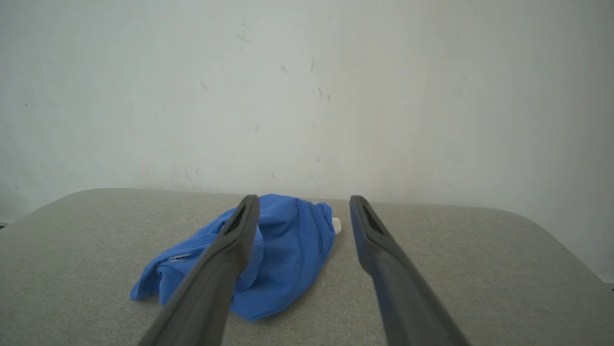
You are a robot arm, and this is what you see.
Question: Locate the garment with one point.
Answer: (288, 251)

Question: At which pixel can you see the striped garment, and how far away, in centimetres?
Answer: Not found

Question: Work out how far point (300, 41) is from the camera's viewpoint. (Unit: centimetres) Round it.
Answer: 51 centimeters

